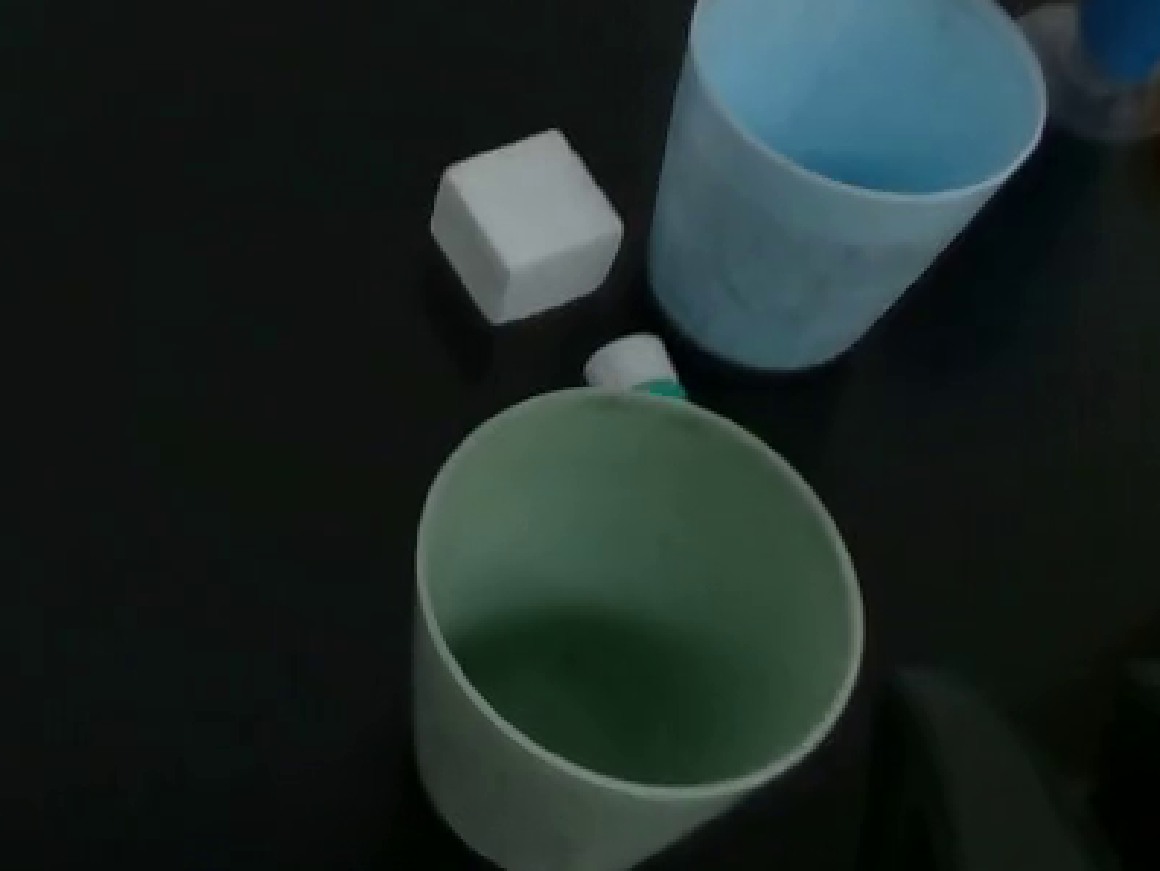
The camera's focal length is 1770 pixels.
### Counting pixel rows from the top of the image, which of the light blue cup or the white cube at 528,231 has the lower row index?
the light blue cup

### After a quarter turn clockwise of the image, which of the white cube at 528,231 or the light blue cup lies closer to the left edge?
the white cube

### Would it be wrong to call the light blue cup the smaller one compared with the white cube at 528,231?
yes

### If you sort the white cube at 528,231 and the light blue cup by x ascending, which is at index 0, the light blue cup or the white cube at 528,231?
the white cube

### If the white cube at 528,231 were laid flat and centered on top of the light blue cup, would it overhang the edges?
no

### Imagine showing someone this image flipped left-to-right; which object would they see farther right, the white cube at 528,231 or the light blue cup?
the white cube

